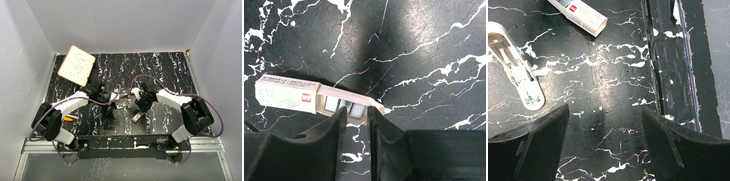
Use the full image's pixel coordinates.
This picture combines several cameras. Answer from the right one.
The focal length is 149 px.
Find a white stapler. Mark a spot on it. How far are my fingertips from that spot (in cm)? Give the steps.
Where the fingertips would meet: pixel (604, 110), depth ≈ 14.9 cm
White stapler: pixel (516, 70), depth ≈ 18.7 cm
Forward = object depth - fingertip depth = 18.7 - 14.9 = 3.8 cm
Right of the fingertips ≈ -11.2 cm
Down from the fingertips ≈ -4.6 cm
Distance = √(forward² + right² + down²) = √(3.8² + (-11.2)² + (-4.6)²) = 12.7 cm
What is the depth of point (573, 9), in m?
0.210
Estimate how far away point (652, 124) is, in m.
0.112
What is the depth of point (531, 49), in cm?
21.3
